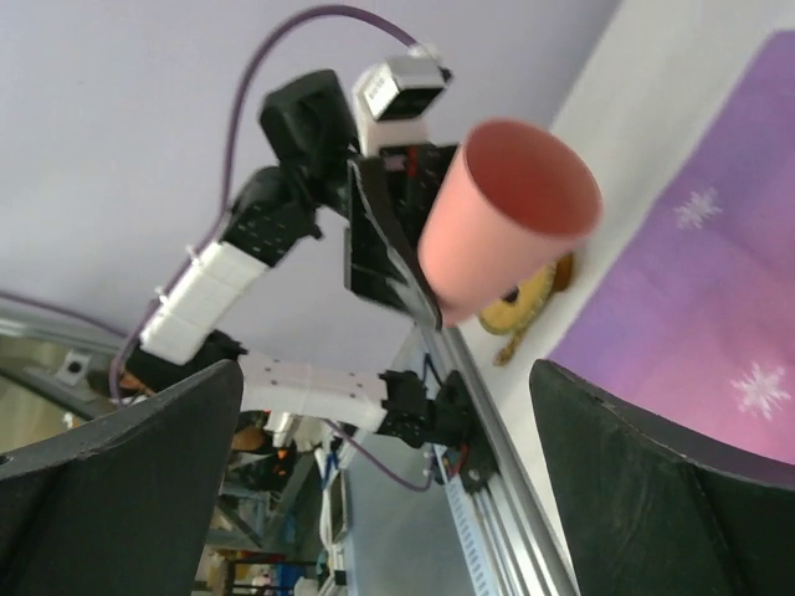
How should I move, left or right, to get my gripper in line with the smooth tapered pink cup? Reply in plain English. -> Going by the photo, right.
If the gripper moves 0.11 meters in the direction it points, is it still short of the smooth tapered pink cup, or not? -> yes
